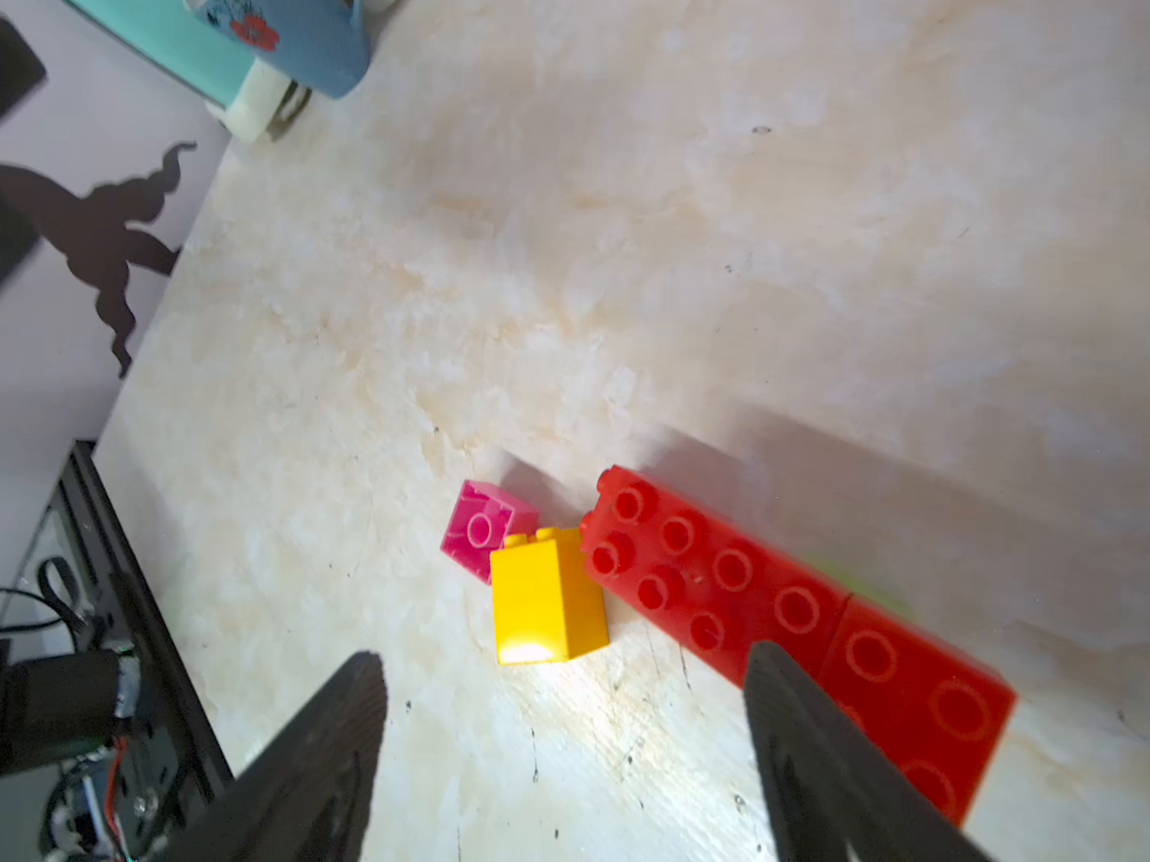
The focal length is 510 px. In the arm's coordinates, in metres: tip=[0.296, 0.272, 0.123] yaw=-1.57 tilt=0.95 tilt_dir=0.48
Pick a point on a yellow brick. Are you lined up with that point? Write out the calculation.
Yellow brick: at (547, 599)
Where the gripper would land if it went straight down: (672, 651)
Offset right in the image ≈ -0.058 m
Offset up in the image ≈ 0.010 m
Image right, in the arm's axes = (cos(yaw), sin(yaw)) = (cos(-1.57), sin(-1.57)) = (0.001, -1.000)
Image up, in the arm's axes = (-sin(yaw), cos(yaw)) = (1.000, 0.001)
Move = offset right × image right + offset up × image up = -0.058 × (0.001, -1.000) + 0.010 × (1.000, 0.001) = (0.010, 0.058) m
Target = tip + move = (0.296, 0.272) + (0.010, 0.058) = (0.306, 0.330) m
Length of the move = √(0.010² + 0.058²) = 0.059 m
Lined up (within 0.02 m)? 0.059 ≥ 0.02, so no
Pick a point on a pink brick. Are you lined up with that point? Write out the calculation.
Pink brick: at (484, 528)
Where the gripper would land if it went straight down: (672, 651)
Offset right in the image ≈ -0.101 m
Offset up in the image ≈ 0.036 m
Image right, in the arm's axes = (cos(yaw), sin(yaw)) = (cos(-1.57), sin(-1.57)) = (0.001, -1.000)
Image up, in the arm's axes = (-sin(yaw), cos(yaw)) = (1.000, 0.001)
Move = offset right × image right + offset up × image up = -0.101 × (0.001, -1.000) + 0.036 × (1.000, 0.001) = (0.036, 0.101) m
Target = tip + move = (0.296, 0.272) + (0.036, 0.101) = (0.332, 0.373) m
Length of the move = √(0.036² + 0.101²) = 0.107 m
Lined up (within 0.02 m)? 0.107 ≥ 0.02, so no
